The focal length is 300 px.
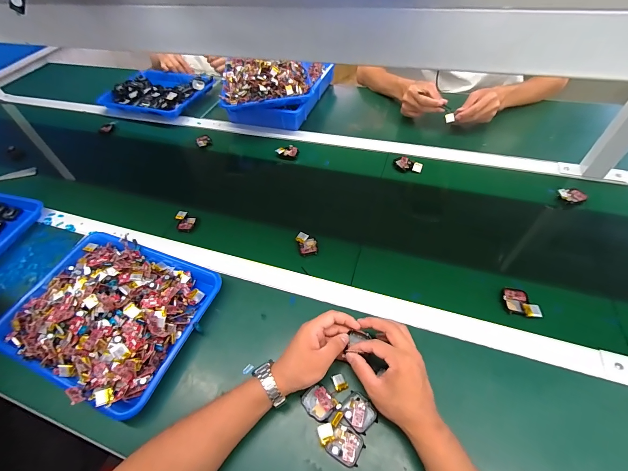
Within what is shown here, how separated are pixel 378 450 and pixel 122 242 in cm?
55.1

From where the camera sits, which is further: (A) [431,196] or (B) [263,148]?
(A) [431,196]

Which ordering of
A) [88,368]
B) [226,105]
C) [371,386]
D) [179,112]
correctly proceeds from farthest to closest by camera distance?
1. [179,112]
2. [226,105]
3. [88,368]
4. [371,386]

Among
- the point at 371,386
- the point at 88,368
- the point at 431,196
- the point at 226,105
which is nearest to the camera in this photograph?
the point at 371,386

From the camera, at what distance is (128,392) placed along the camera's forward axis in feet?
1.384

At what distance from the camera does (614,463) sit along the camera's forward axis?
1.134 feet

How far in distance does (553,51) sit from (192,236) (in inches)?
24.30

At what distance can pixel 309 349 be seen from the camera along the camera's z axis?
15.42 inches

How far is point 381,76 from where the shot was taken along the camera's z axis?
88.2 cm

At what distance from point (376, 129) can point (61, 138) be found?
4.484ft

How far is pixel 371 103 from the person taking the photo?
90.8cm

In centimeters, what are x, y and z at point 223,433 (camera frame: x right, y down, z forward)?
(-10.9, 23.9, 35.2)

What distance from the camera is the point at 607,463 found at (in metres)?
0.346

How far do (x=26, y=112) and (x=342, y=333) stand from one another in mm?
1445

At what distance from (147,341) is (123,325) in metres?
0.051

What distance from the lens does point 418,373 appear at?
0.357m

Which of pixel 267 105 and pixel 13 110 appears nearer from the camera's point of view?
pixel 267 105

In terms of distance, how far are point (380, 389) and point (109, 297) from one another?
17.13 inches

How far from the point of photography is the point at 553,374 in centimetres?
40.9

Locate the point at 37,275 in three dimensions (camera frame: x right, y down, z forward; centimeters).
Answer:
(-55.6, 8.2, 59.0)

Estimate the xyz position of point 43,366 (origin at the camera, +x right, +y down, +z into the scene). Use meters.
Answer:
(-0.398, 0.193, 0.428)

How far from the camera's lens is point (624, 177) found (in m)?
0.626
